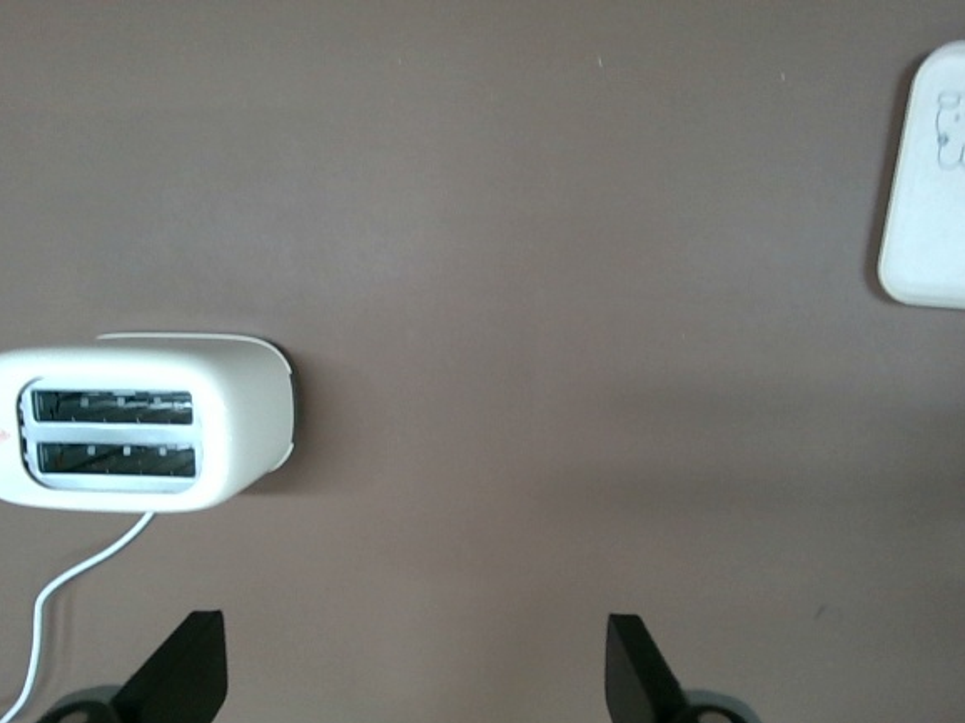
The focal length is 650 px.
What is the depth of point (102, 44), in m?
0.604
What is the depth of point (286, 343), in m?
0.637
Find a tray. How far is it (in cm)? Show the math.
Position in the image: (939, 186)
Endpoints: (930, 54), (930, 306)
Apparent size = 306 − 54 = 252 px
True size ≈ 21.6 cm
Distance from the camera = focal length × true size / apparent size = 650 × 21.6 / 252 = 55.7 cm
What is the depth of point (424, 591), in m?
0.668
